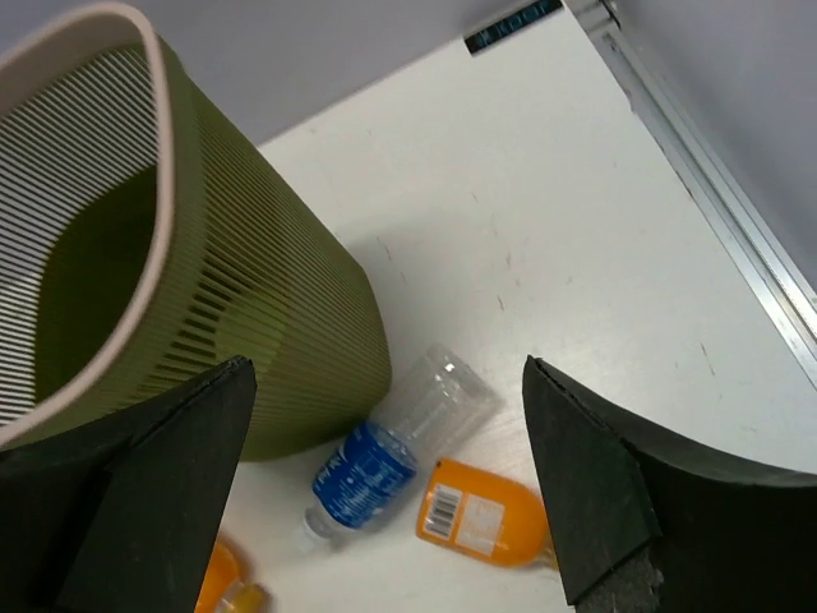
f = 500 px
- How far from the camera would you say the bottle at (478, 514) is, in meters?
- Its depth is about 0.356 meters.
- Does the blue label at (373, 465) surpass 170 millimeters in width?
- Nope.
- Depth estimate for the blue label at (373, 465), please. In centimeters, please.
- It's 40.1 centimeters away.
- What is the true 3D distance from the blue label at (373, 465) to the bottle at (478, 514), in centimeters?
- roughly 9.2 centimeters
